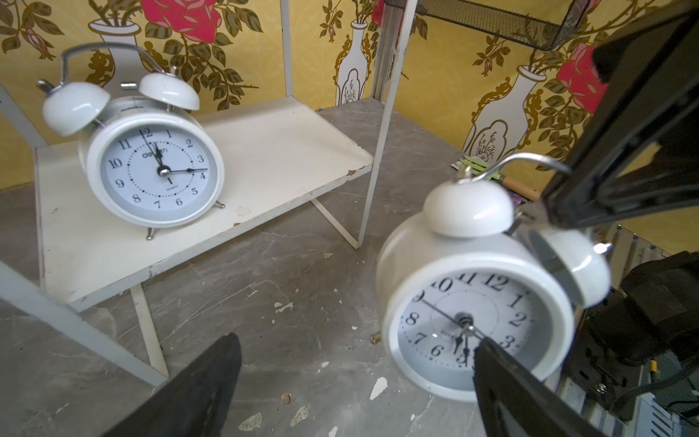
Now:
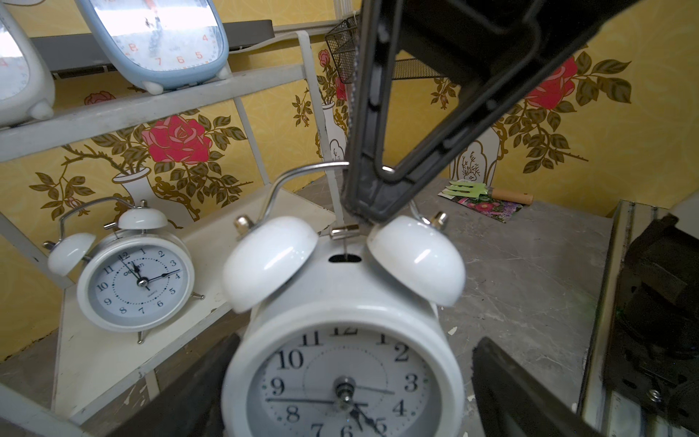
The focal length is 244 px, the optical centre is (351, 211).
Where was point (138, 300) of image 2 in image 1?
[156, 191]
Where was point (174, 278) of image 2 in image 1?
[199, 177]
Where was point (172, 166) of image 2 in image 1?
[168, 34]
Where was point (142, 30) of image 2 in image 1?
out of view
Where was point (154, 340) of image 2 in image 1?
[166, 241]
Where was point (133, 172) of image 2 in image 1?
[118, 24]
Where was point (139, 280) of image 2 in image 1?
[160, 167]
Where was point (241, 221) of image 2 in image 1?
moved
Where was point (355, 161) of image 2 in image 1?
moved
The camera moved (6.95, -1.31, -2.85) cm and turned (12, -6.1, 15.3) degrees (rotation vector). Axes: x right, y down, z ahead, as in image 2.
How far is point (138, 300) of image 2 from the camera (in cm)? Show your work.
In image 1: (156, 191)
Lens distortion: small
Without the rotation = (156, 191) rotated by (-12, 6.1, -15.3) degrees = (199, 288)
Shift in x = 199 - 138 = 61 px
Pixels from centre = 199 - 351 = -152 px
Depth = (focal length × move right - pixels from centre × move ahead) / shift = (244 × 6.95 - (-152) × (-2.85)) / 61 = (1695.8 - 433.2) / 61 = 1262.6 / 61 = 20.7 cm
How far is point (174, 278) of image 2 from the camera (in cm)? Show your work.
In image 1: (199, 177)
Lens distortion: small
Without the rotation = (199, 177) rotated by (-12, 6.1, -15.3) degrees = (235, 264)
Shift in x = 235 - 174 = 61 px
Pixels from centre = 235 - 351 = -116 px
Depth = (focal length × move right - pixels from centre × move ahead) / shift = (244 × 6.95 - (-116) × (-2.85)) / 61 = (1695.8 - 330.6) / 61 = 1365.2 / 61 = 22.4 cm
